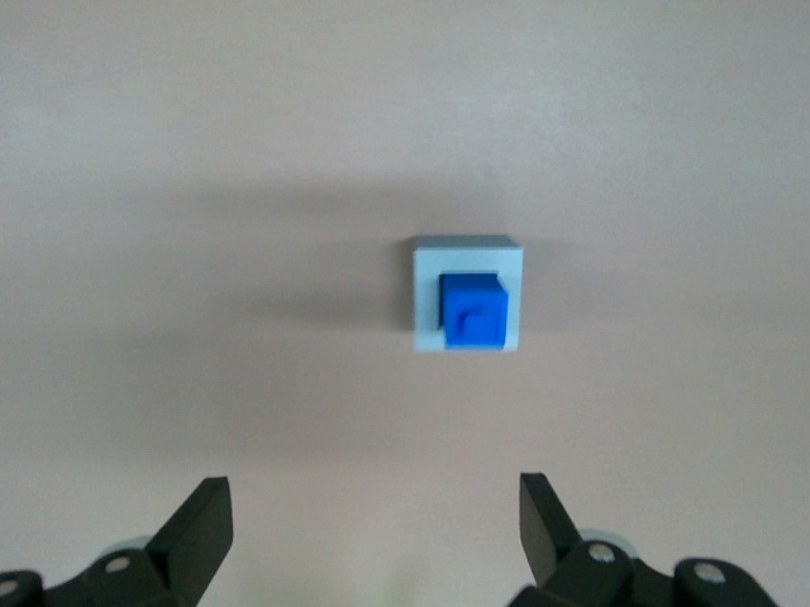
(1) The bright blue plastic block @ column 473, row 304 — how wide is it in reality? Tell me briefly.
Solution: Roughly 5.1 centimeters.
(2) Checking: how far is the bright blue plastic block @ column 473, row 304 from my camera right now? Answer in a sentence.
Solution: It's 38.8 centimeters away.
